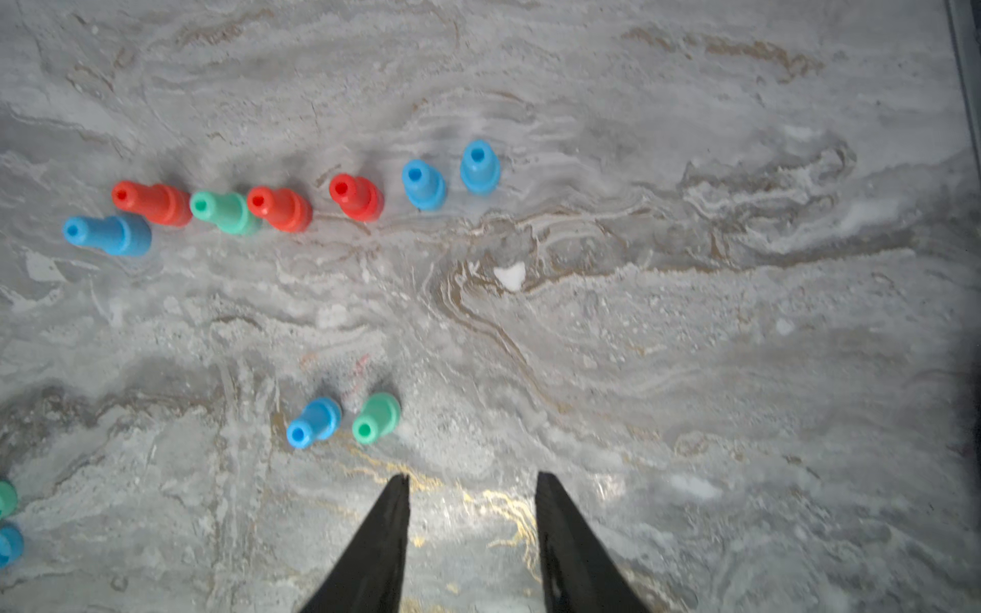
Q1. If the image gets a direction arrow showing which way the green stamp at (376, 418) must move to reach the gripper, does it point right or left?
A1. right

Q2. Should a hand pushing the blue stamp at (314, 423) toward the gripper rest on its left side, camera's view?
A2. yes

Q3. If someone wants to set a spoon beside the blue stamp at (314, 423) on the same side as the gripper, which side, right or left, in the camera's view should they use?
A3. right

